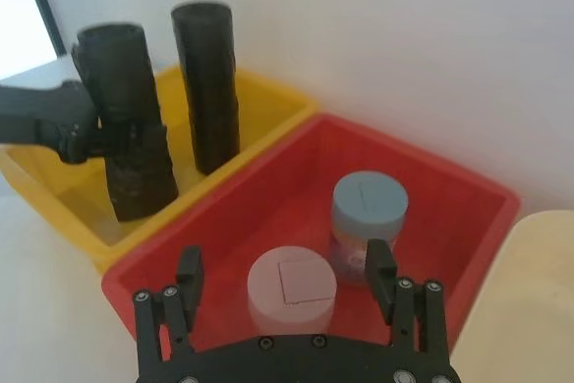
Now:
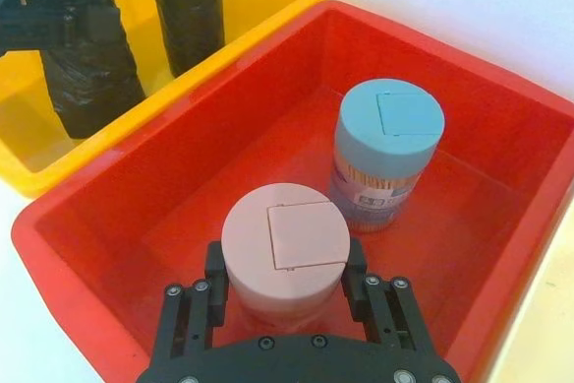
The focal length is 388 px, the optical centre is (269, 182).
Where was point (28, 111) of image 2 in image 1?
[83, 201]
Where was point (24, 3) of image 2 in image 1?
[100, 125]
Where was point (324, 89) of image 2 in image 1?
[320, 178]
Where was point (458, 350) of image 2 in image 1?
hidden
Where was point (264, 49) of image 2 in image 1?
[274, 152]
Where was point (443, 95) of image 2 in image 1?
[411, 181]
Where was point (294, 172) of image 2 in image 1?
[299, 245]
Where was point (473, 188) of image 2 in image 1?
[442, 253]
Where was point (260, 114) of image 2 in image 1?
[271, 199]
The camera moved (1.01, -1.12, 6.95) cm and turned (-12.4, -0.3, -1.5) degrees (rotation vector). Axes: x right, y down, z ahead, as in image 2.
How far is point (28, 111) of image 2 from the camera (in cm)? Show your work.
Same point in image 1: (83, 201)
Lens distortion: small
With the camera's turn undone = (83, 201) rotated by (12.4, 0.3, 1.5) degrees = (84, 112)
Parallax in x = 84 - 28 = 56 px
Pixels from centre = 84 - 269 = -185 px
Depth = (focal length * move right - pixels from centre * move ahead) / parallax = (388 * 1.01 - (-185) * 6.95) / 56 = (391.88 - (-1285.75)) / 56 = 1677.63 / 56 = 30.0 cm
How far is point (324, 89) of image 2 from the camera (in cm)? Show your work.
Same point in image 1: (320, 178)
Lens distortion: small
With the camera's turn undone = (320, 178) rotated by (12.4, 0.3, 1.5) degrees = (325, 94)
Parallax in y = 94 - 89 = 5 px, too small to triangulate
Estimated depth ≈ 30.7 cm
